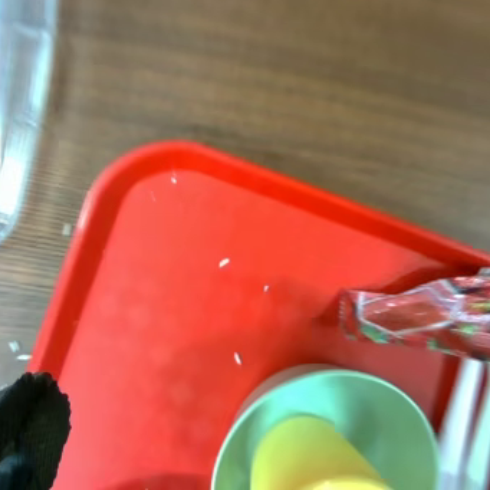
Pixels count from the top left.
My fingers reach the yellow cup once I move 0.9 centimeters to the right, 11.8 centimeters down and 7.7 centimeters forward.
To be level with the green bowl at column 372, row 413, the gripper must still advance 12.1 centimeters.
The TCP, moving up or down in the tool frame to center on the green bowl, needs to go 13.5 centimeters down.
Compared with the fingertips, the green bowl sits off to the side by 4.7 centimeters to the right.
